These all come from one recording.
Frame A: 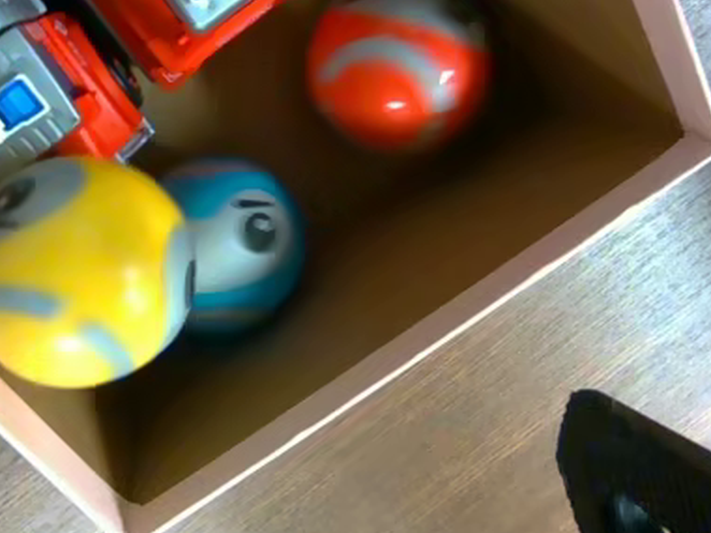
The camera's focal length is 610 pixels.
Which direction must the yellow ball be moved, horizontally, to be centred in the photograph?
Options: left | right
right
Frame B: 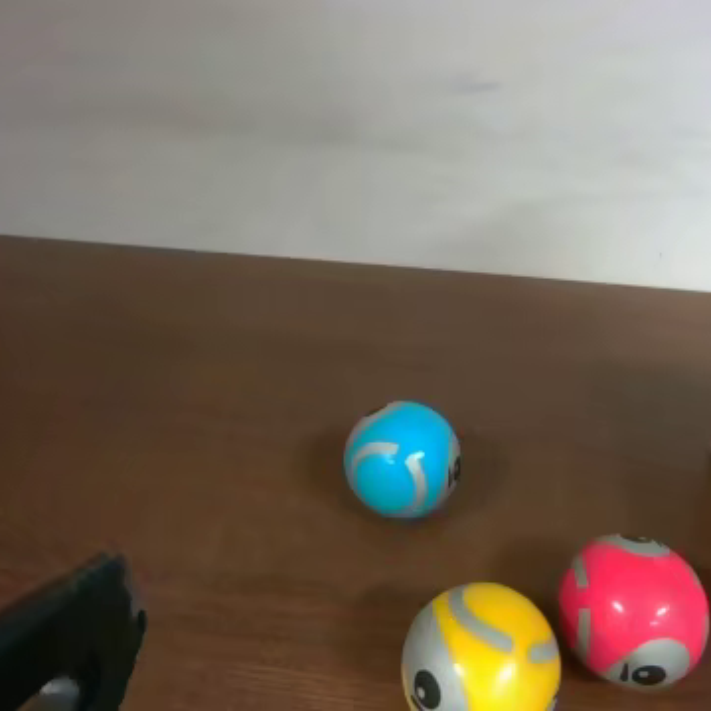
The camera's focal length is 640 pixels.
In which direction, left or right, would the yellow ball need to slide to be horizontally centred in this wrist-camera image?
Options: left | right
left
